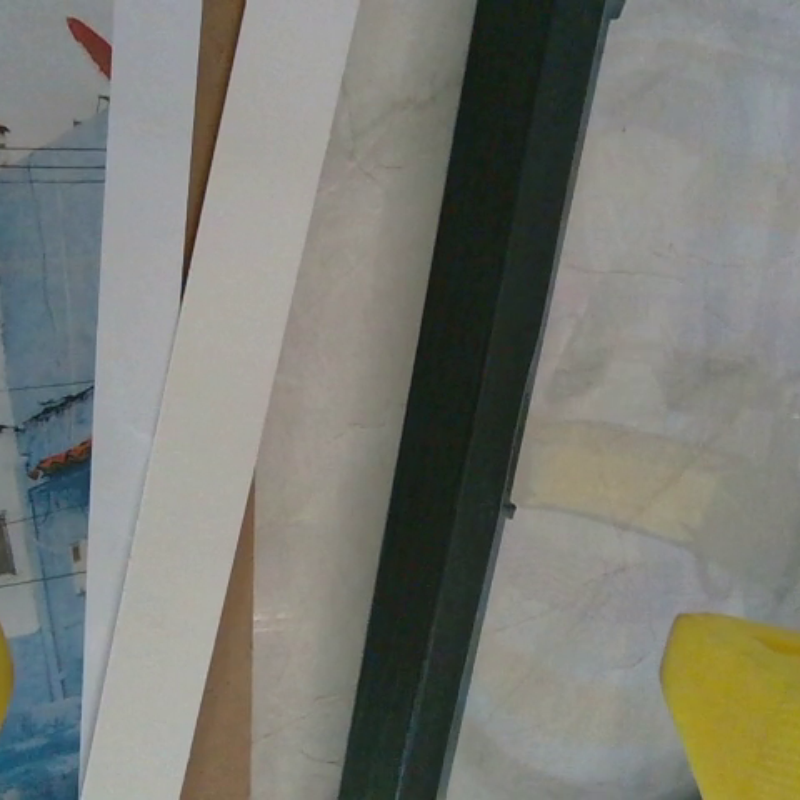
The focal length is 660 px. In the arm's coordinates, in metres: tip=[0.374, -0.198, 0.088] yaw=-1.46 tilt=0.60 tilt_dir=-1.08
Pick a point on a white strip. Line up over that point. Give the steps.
White strip: pixel (294, 42)
Where the gripper would land: (179, 503)
Error right in the image ≈ 0.030 m
Error up in the image ≈ 0.096 m
Image right, in the arm's axes = (cos(yaw), sin(yaw)) = (cos(-1.46), sin(-1.46)) = (0.111, -0.994)
Image up, in the arm's axes = (-sin(yaw), cos(yaw)) = (0.994, 0.111)
Move = error right × image right + error up × image up = 0.030 × (0.111, -0.994) + 0.096 × (0.994, 0.111) = (0.099, -0.019) m
New position = tip + move = (0.374, -0.198) + (0.099, -0.019) = (0.473, -0.217) m
Length of the move = √(0.099² + (-0.019)²) = 0.101 m
Lined up before the move (within 0.02 m)? 0.101 ≥ 0.02, so no
